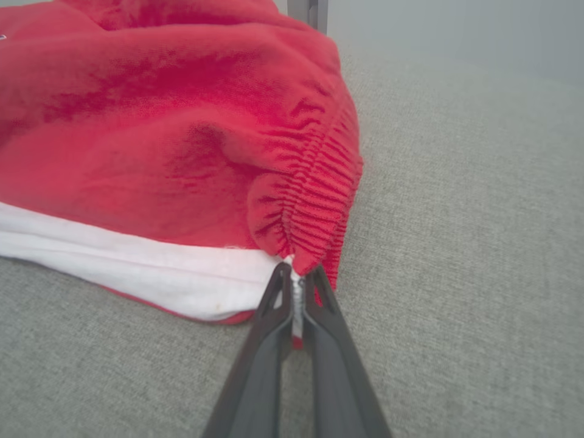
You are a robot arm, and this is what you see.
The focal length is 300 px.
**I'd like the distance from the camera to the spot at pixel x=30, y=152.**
12.8 cm.

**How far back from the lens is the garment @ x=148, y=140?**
10.5 cm.

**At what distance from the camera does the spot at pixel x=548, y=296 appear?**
10.8 cm.

